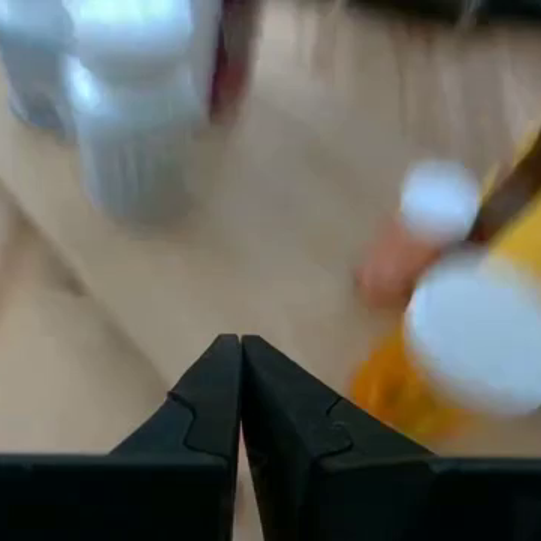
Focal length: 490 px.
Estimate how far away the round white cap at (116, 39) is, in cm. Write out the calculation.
Real size ≈ 4.5 cm
Opposite edges: (74, 39), (191, 39)
Size in the image = 191 - 74 = 117 px
Distance from the camera = focal length × real size / size in the image = 490 × 4.5 / 117 = 18.8 cm
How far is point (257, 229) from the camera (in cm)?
24.9
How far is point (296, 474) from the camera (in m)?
0.07
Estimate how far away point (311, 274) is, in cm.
23.7
